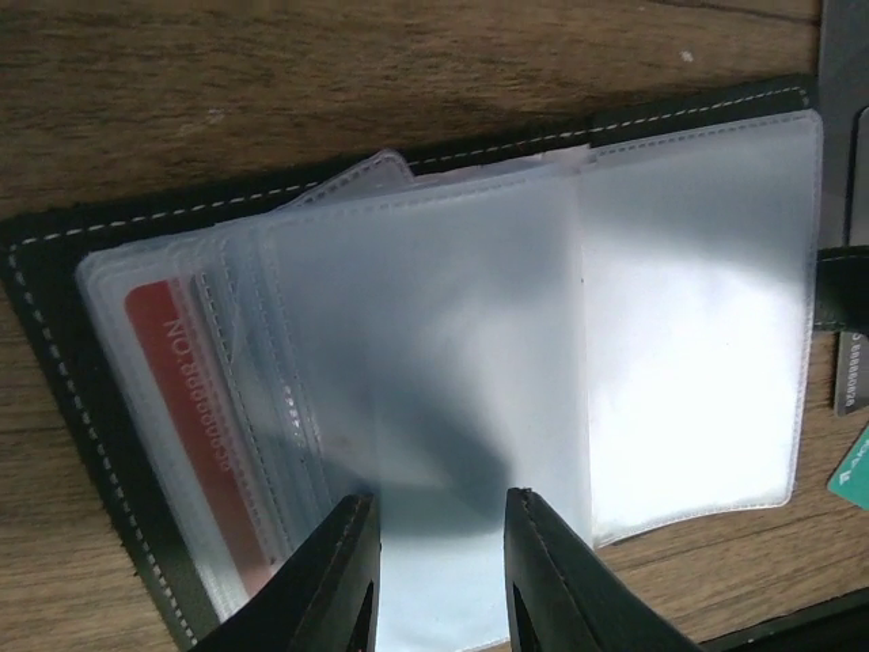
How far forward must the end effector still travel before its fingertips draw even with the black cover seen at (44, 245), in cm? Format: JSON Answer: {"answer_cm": 0.6}
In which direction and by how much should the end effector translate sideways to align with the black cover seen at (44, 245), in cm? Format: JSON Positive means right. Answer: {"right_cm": -6.1}
